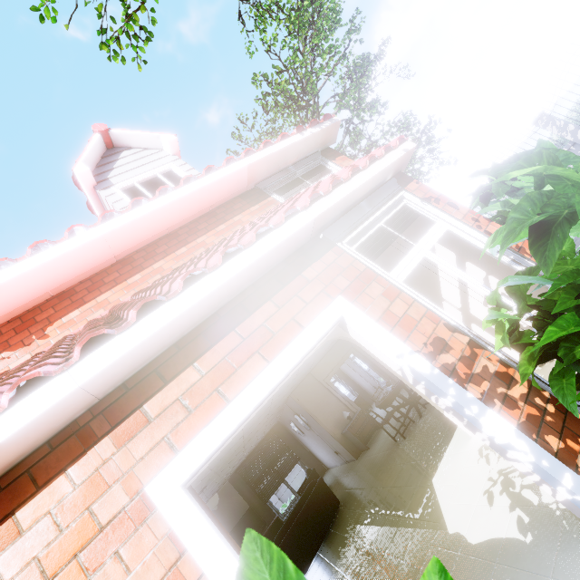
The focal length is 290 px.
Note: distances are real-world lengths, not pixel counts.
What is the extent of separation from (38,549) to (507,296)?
15.0 ft

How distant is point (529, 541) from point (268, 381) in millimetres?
2423

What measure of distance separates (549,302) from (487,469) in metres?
2.51

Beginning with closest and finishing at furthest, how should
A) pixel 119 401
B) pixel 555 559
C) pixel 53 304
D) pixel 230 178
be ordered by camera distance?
1. pixel 119 401
2. pixel 555 559
3. pixel 53 304
4. pixel 230 178

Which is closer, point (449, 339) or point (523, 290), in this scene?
point (523, 290)

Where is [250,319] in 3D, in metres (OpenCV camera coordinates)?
(-0.30, 0.22, 2.19)

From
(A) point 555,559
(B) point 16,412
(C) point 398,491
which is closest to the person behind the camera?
(B) point 16,412

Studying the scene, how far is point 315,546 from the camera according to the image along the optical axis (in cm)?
608

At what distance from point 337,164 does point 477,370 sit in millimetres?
6470

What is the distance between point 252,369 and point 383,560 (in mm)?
3816

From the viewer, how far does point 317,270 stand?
8.33ft

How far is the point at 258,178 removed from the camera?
642 cm

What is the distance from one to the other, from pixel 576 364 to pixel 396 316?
42.3 inches

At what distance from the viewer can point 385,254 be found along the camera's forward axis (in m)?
4.43

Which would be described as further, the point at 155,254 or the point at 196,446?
the point at 155,254

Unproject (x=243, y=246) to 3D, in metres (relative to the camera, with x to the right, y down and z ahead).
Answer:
(-0.35, -0.32, 2.18)

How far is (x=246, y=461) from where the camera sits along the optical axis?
11906 mm

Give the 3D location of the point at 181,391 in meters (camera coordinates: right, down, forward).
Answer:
(-0.69, 0.64, 1.84)

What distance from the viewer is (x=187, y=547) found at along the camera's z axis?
4.57 feet

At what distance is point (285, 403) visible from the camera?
34.2ft

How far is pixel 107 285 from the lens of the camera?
4602 mm

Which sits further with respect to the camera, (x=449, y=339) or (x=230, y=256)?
(x=230, y=256)

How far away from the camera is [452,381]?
6.70ft
